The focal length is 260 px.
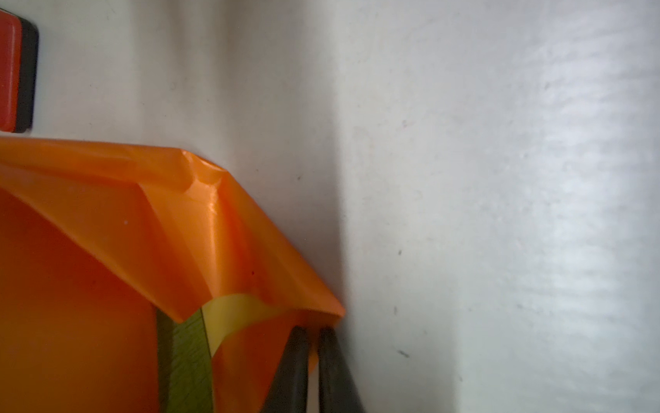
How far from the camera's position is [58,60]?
134 millimetres

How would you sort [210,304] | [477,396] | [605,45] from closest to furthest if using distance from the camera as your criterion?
[605,45] < [477,396] < [210,304]

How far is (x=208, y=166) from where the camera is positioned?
103 millimetres

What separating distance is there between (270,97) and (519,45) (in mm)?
76

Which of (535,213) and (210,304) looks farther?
(210,304)

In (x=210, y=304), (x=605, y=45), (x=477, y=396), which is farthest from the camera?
(x=210, y=304)

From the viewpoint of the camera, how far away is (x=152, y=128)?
11.6 centimetres

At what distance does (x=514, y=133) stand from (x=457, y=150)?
0.046 ft

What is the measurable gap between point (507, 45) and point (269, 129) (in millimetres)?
76

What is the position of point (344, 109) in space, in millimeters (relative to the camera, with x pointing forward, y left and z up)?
(86, -5, 31)

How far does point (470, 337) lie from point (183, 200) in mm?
112

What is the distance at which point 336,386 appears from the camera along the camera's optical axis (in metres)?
0.068

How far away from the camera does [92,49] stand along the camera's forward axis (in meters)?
0.124

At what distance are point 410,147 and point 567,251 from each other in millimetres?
47

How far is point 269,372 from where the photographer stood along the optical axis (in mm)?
105

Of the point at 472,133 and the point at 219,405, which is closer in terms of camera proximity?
the point at 472,133

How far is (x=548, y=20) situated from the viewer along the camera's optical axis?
67 mm

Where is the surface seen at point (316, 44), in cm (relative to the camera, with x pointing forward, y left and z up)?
(8.7, 0.5, 5.2)

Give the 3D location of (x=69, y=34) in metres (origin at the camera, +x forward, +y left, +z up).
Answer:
(0.129, 0.143, 0.088)

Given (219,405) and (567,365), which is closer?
(567,365)

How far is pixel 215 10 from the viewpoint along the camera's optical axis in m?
0.098

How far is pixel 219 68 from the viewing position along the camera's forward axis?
101mm

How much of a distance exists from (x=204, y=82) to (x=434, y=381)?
0.136 metres
